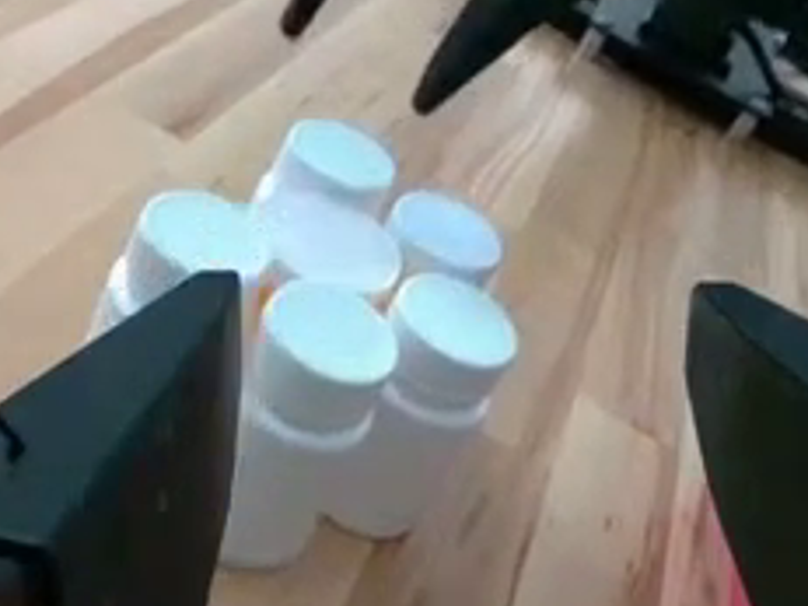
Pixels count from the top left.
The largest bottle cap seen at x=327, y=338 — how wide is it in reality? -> around 32 mm
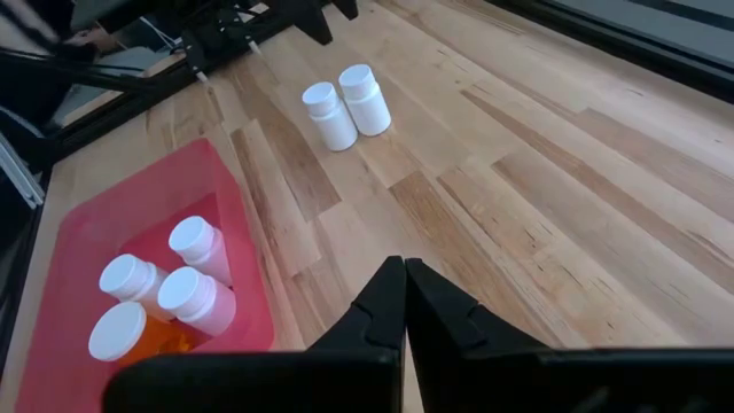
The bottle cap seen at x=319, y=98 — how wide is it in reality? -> around 33 mm
